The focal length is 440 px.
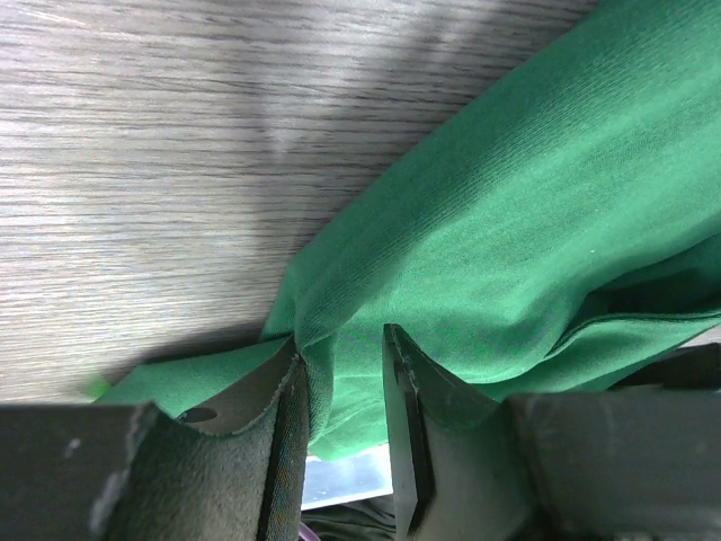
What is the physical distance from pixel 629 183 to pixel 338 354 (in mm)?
104

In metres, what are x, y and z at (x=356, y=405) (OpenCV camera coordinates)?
(-0.002, 0.063, 0.210)

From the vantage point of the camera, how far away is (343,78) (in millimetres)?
83

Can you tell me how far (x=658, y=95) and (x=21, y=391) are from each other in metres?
0.224

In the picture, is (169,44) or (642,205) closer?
(169,44)

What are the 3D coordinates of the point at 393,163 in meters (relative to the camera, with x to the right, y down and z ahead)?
(0.008, -0.026, 0.104)

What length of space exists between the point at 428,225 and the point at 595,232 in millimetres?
64

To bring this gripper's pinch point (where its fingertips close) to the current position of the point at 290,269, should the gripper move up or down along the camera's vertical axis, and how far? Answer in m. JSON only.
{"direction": "up", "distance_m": 0.019}

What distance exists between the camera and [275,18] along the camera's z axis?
0.235 feet

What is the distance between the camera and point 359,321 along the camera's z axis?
0.147m

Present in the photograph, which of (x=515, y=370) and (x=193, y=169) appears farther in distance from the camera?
(x=515, y=370)

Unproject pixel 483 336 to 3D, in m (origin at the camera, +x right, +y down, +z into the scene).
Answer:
(0.049, 0.026, 0.178)

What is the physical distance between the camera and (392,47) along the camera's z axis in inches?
3.15

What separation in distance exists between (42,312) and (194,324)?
0.142 feet

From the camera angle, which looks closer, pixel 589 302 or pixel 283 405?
pixel 283 405

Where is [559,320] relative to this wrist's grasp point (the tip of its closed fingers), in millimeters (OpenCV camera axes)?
(84, 1, 31)

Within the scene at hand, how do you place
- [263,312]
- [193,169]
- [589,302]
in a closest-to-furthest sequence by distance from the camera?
[193,169]
[263,312]
[589,302]

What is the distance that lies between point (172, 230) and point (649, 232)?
0.483 ft

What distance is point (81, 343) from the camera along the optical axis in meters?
0.147

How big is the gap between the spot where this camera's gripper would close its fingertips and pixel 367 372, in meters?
0.034

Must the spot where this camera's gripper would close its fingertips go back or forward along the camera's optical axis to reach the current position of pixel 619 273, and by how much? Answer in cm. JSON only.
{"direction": "forward", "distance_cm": 2.1}

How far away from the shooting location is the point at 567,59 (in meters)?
0.084

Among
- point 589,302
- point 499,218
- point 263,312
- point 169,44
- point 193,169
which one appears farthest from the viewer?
point 589,302

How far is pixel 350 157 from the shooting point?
10.1 centimetres

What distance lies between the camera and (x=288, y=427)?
0.278 ft

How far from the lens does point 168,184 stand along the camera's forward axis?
97 mm

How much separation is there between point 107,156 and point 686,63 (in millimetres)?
115
